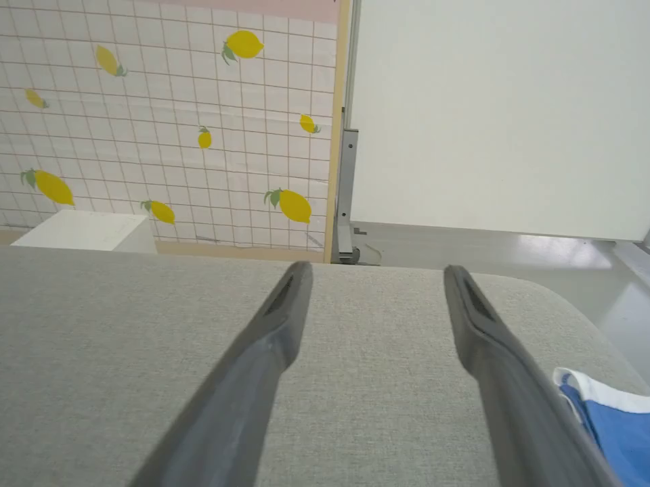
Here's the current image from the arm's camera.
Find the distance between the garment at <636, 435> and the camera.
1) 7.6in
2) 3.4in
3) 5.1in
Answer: 1)
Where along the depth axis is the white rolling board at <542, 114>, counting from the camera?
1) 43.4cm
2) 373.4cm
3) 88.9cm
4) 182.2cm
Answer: 3)
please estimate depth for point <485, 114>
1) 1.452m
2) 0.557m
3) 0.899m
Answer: 3)
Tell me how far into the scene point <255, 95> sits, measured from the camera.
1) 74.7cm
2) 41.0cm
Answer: 1)
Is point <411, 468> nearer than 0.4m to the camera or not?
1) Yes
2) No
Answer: 1)
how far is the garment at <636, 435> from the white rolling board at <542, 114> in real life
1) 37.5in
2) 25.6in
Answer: 1)
